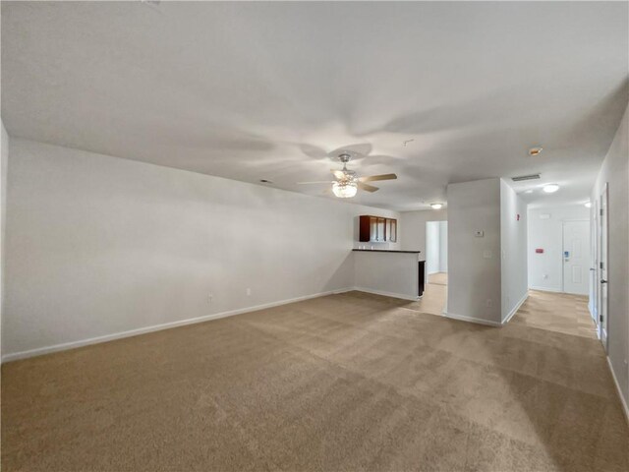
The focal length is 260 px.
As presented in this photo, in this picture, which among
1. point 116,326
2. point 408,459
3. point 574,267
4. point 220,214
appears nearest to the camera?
point 408,459

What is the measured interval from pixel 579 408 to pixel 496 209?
3017 millimetres

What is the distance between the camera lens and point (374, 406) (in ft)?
7.20

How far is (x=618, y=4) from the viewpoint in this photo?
1.20m

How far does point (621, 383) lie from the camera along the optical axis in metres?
2.32

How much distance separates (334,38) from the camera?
1.45 metres

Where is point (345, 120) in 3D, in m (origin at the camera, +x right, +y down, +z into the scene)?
(0.29, -1.07, 2.39)

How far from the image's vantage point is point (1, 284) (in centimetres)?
279

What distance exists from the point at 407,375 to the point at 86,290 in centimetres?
411

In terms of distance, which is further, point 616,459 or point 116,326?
point 116,326

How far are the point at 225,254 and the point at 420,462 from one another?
406cm

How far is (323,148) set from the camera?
3133 millimetres

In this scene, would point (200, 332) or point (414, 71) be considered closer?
point (414, 71)

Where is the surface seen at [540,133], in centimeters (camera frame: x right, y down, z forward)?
(230, -105, 263)

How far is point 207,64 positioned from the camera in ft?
5.56

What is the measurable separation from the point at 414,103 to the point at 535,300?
21.8 ft

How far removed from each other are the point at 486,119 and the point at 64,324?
5292mm

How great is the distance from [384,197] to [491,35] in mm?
5160

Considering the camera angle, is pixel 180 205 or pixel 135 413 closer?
pixel 135 413

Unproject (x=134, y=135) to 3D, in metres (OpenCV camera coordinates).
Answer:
(-2.01, -1.12, 2.87)

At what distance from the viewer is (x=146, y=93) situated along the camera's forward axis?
6.75 ft

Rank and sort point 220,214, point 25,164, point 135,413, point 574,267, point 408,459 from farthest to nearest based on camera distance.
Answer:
point 574,267 > point 220,214 > point 25,164 > point 135,413 > point 408,459

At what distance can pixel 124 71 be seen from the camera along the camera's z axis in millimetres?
1789
